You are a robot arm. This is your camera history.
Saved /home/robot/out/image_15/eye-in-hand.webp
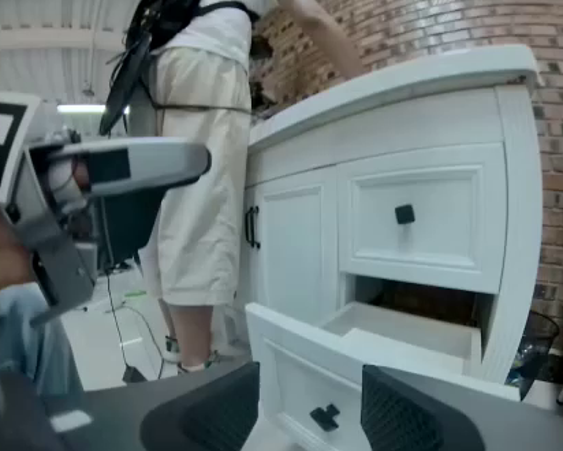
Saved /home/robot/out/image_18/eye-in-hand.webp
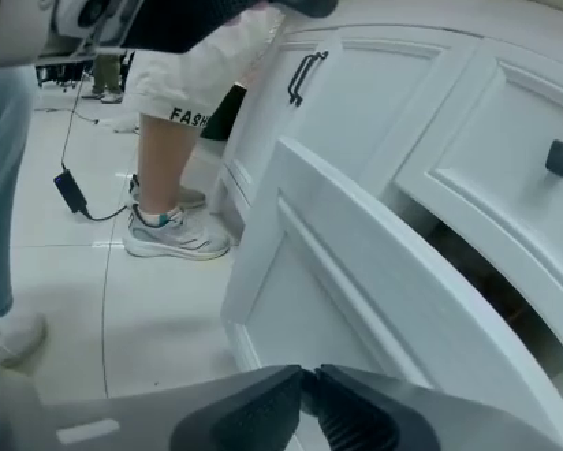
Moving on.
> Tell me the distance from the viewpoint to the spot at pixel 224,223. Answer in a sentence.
In this image, the depth of the spot at pixel 224,223 is roughly 736 millimeters.
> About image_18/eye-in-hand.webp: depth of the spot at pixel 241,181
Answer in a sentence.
The depth at the spot at pixel 241,181 is 556 millimeters.
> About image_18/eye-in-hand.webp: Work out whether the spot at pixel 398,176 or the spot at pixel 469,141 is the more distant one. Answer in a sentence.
Between the spot at pixel 398,176 and the spot at pixel 469,141, the greater distance from the camera belongs to the spot at pixel 398,176.
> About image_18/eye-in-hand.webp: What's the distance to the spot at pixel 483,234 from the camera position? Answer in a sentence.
The spot at pixel 483,234 has a depth from the camera of 130 millimeters.
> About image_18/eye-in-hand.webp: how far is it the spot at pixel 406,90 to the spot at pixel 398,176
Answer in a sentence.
The segment joining the spot at pixel 406,90 and the spot at pixel 398,176 has a length of 115 millimeters.
